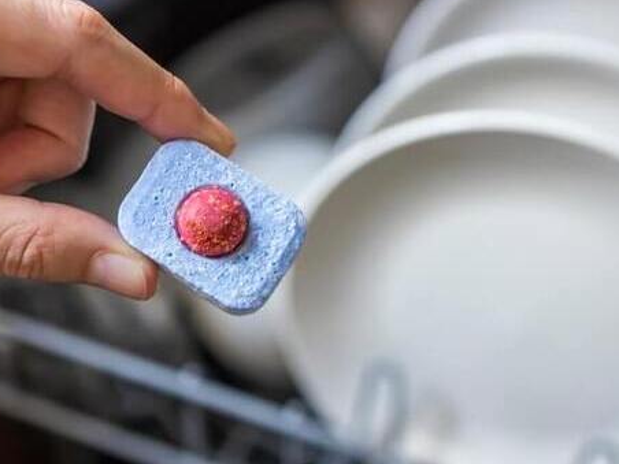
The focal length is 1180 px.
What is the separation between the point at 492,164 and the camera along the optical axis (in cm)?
60

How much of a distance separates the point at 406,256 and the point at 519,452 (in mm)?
129

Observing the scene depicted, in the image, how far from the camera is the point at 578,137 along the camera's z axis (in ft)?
1.82

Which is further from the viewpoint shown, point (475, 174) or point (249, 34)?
point (249, 34)

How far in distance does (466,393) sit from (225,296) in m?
0.32

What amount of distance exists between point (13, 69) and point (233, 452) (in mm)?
390

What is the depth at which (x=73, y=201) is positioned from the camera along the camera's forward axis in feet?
1.85

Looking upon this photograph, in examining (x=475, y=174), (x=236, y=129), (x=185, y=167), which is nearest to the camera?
(x=185, y=167)

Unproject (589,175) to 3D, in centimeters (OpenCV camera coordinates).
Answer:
(14, -3, 59)

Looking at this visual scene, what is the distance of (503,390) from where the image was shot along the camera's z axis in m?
0.64

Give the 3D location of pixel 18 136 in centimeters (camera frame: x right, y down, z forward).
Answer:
(-11, -4, 45)

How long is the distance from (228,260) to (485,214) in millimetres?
285

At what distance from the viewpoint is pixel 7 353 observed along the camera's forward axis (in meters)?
0.69

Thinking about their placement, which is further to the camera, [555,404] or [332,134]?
[332,134]

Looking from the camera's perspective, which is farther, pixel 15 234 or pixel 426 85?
pixel 426 85

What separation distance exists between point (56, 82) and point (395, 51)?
0.36 metres

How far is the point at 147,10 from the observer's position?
2.36 feet

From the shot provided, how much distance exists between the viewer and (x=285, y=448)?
2.25 ft

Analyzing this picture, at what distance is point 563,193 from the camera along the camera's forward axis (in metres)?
0.60

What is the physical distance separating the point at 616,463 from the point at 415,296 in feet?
0.44

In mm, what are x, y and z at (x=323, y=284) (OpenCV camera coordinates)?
(8, 28, 644)

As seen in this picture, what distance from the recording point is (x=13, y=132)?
1.48 ft

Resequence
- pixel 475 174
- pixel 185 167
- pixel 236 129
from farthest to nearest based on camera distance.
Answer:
1. pixel 236 129
2. pixel 475 174
3. pixel 185 167
